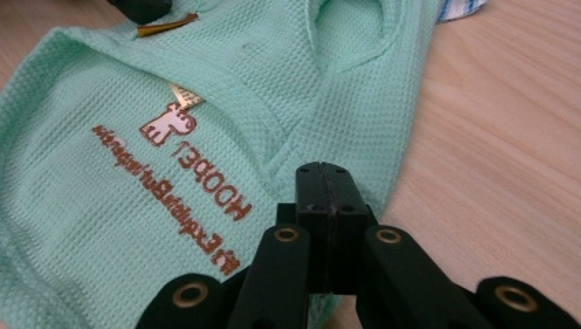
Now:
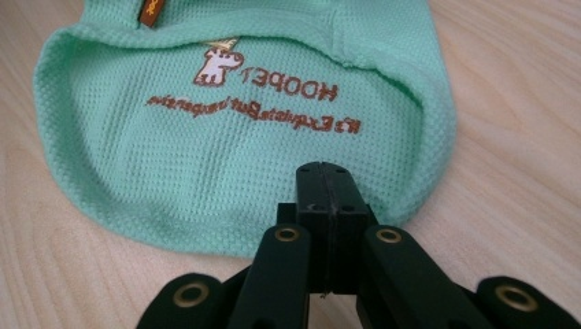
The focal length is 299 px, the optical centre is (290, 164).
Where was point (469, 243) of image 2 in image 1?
[418, 180]
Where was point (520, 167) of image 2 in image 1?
[460, 116]
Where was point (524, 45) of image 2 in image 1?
[462, 18]
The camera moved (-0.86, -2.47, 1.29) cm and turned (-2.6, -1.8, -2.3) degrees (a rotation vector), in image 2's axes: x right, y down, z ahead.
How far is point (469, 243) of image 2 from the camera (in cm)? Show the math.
Same point in image 1: (418, 180)
Lens distortion: small
Corrected for the turn = (418, 180) rotated by (2.6, 1.8, 2.3) degrees = (429, 172)
Parallax in y = 172 − 243 = -71 px
Pixels from centre = 172 − 164 = 8 px
Depth = (focal length × move down − pixels from centre × move ahead) / parallax = (299 × (-2.47) − 8 × 1.29) / (-71) = (-738.53 − 10.32) / (-71) = -748.85 / (-71) = 10.5 cm
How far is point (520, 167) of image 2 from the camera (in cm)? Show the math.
Same point in image 1: (460, 116)
Lens distortion: small
Corrected for the turn = (460, 116) rotated by (2.6, 1.8, 2.3) degrees = (476, 108)
Parallax in y = 108 − 167 = -59 px
Pixels from centre = 108 − 164 = -56 px
Depth = (focal length × move down − pixels from centre × move ahead) / parallax = (299 × (-2.47) − (-56) × 1.29) / (-59) = (-738.53 − (-72.24)) / (-59) = -666.29 / (-59) = 11.3 cm
